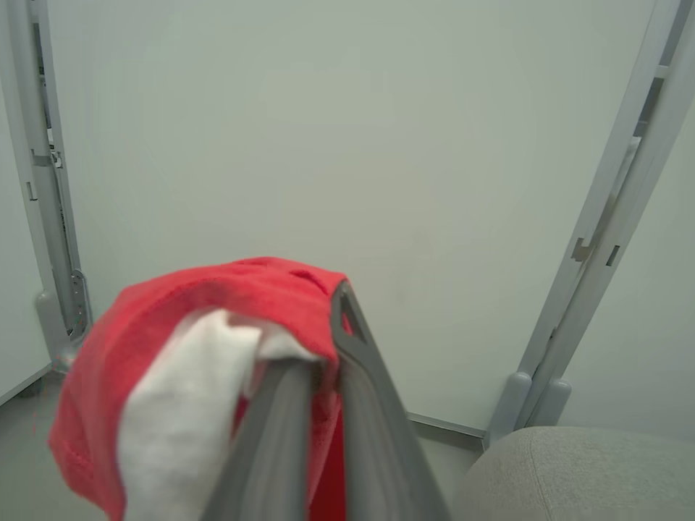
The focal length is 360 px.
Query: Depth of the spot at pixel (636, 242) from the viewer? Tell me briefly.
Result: Close to 59.1 cm.
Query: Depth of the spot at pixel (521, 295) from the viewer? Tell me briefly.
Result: Close to 64.7 cm.
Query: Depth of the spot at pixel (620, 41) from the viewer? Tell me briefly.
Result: Close to 50.8 cm.
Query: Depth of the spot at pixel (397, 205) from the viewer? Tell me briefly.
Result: Close to 63.3 cm.
